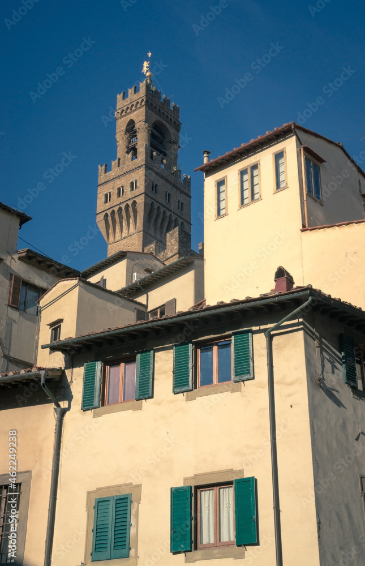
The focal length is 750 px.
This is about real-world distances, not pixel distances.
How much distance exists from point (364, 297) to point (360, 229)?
2.32 meters

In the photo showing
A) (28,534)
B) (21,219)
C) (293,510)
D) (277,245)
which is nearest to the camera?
(293,510)

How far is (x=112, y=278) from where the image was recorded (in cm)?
4384

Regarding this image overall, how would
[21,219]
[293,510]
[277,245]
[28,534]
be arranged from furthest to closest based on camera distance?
[21,219], [277,245], [28,534], [293,510]

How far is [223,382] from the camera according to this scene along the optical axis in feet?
58.8

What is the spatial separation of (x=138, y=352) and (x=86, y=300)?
19.7 feet

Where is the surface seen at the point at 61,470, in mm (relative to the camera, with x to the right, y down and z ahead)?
(-3139, 4848, 19344)

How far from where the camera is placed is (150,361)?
1923 centimetres

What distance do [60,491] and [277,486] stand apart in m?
6.16

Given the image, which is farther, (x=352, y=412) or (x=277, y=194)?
(x=277, y=194)

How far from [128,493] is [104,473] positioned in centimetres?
95

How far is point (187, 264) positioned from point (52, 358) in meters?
13.8

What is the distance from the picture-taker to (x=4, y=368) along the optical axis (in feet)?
98.9

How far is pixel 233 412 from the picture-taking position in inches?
682

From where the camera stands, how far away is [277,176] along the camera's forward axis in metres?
25.4

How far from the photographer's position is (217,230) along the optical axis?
26.5 metres

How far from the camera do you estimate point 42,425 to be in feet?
66.5

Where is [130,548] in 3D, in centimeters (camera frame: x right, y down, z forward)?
(-122, 621, 1744)

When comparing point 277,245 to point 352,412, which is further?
point 277,245

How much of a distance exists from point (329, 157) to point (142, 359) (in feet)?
37.9

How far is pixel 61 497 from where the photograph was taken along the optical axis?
19062mm

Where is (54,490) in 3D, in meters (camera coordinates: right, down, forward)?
(-3.28, 5.31, 19.12)

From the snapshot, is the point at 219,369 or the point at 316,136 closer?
the point at 219,369
